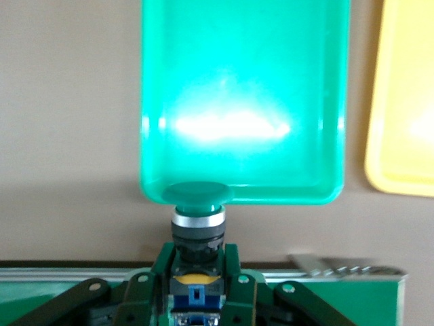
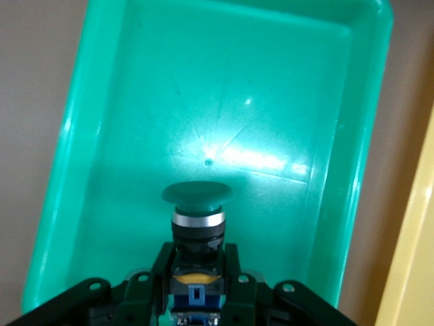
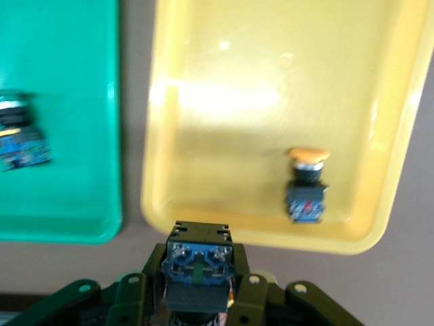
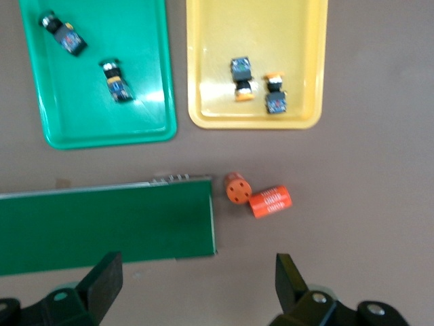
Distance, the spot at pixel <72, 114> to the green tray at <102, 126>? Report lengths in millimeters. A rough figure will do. Roughly 61 mm
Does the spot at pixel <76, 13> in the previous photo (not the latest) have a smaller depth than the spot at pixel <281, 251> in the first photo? Yes
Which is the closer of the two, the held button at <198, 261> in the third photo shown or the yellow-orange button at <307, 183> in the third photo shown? The held button
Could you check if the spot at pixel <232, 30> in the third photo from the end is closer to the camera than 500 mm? Yes
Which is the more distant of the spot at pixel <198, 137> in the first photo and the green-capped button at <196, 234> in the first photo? The spot at pixel <198, 137> in the first photo
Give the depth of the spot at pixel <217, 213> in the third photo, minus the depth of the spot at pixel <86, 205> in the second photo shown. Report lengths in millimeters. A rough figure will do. 66 mm
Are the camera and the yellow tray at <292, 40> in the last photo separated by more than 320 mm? Yes
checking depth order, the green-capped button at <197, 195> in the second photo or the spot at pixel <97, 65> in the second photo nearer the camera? The green-capped button at <197, 195> in the second photo
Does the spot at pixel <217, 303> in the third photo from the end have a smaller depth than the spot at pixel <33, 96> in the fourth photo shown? Yes
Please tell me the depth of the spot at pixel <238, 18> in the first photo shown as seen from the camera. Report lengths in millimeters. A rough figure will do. Roughly 336 mm
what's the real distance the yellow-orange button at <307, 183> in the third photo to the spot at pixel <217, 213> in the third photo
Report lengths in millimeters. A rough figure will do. Roughly 105 mm
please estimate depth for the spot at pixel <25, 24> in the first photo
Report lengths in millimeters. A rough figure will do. Roughly 325 mm
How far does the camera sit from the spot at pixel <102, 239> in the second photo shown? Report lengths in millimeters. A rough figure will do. Roughly 238 mm
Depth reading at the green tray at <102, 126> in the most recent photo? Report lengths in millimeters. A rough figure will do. Roughly 527 mm
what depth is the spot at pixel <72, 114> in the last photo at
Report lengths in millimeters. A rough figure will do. Roughly 519 mm
